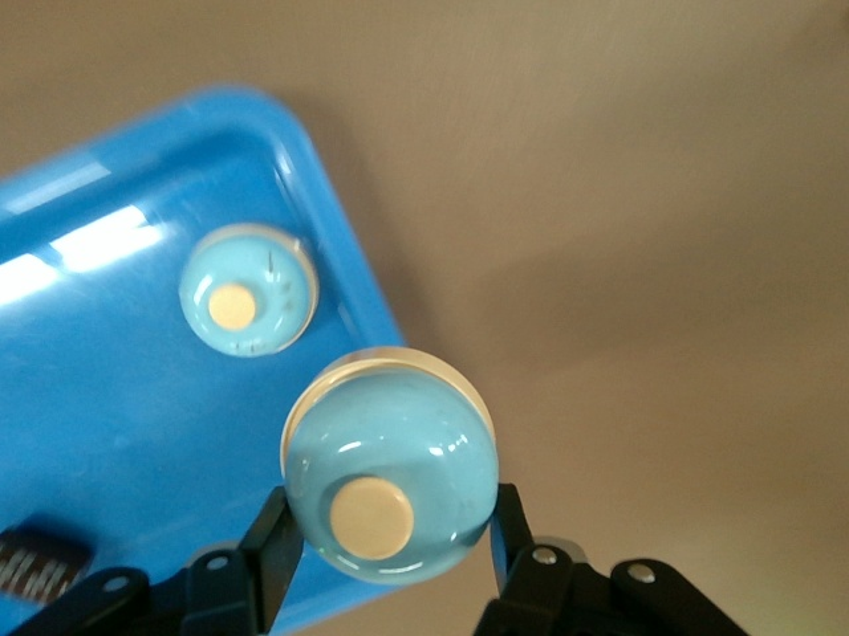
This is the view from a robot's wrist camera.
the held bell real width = 5.3 centimeters.
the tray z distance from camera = 27.6 centimeters.
